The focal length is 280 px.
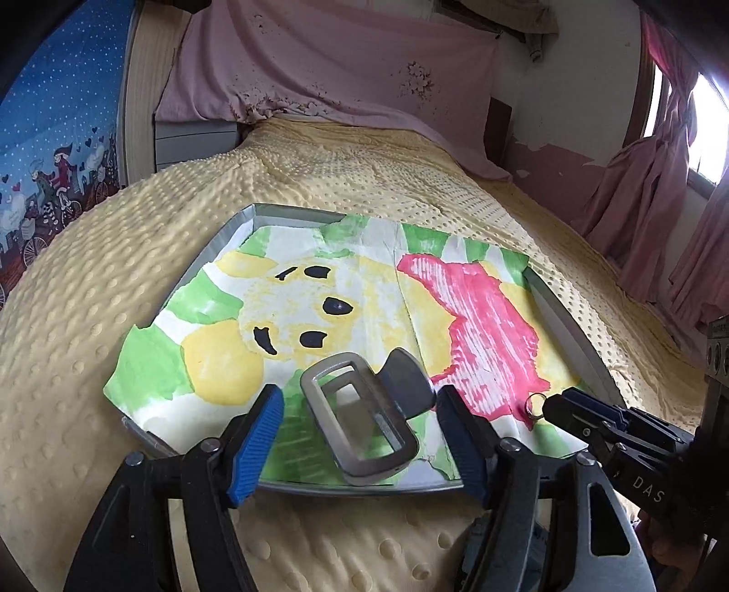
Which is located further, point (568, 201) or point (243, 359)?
point (568, 201)

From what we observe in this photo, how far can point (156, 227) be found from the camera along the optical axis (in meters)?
0.23

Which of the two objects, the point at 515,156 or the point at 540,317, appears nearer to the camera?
the point at 540,317

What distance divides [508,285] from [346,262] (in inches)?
7.72

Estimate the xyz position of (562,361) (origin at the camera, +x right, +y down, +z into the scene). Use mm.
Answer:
(206, 45, 230)

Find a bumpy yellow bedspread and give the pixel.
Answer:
[91,319]

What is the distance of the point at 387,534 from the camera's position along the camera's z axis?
3.98 inches

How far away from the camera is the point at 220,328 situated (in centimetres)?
16.7

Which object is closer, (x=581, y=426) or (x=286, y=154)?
(x=581, y=426)

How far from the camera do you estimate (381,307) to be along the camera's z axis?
0.23m

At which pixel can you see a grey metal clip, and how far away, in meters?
(360, 424), 0.113 meters

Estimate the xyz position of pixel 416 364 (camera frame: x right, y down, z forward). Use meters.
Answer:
(0.024, 0.020, 0.119)

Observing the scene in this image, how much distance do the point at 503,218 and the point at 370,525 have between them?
63.7 centimetres

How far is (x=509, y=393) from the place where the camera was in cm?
18.6

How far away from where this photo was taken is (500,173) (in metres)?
1.21

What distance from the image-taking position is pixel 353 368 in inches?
5.30

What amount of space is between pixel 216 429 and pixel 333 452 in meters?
0.06

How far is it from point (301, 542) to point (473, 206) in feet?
2.13

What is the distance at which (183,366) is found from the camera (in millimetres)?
131
